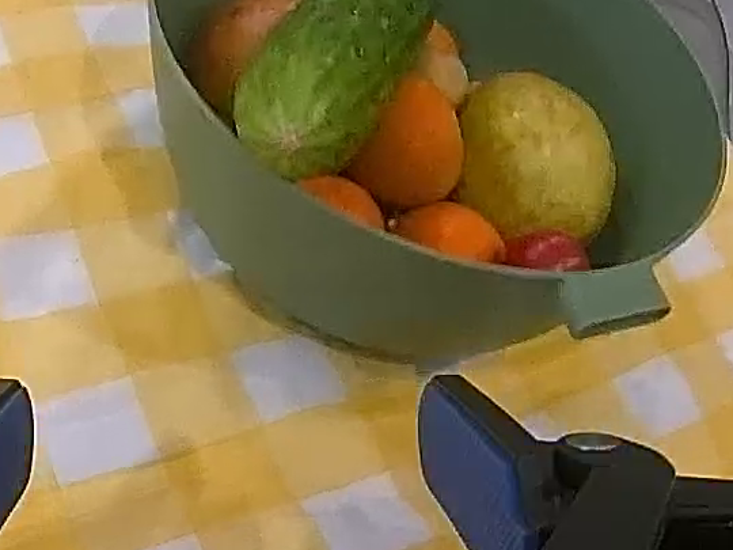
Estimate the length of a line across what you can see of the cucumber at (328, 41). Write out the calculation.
True size ≈ 3.4 cm
Opposite edges: (287, 13), (395, 88)
Apparent size = √((395 - 287)² + (88 - 13)²) = 131 px
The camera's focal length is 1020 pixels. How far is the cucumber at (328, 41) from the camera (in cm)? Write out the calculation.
Depth = focal length · true size / apparent size = 1020 · 3.4 / 131 = 26.5 cm
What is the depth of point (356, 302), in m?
0.27
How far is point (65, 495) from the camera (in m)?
0.27
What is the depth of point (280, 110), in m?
0.23
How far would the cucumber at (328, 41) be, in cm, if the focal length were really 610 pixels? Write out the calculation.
Depth = focal length · true size / apparent size = 610 · 3.4 / 131 = 15.8 cm
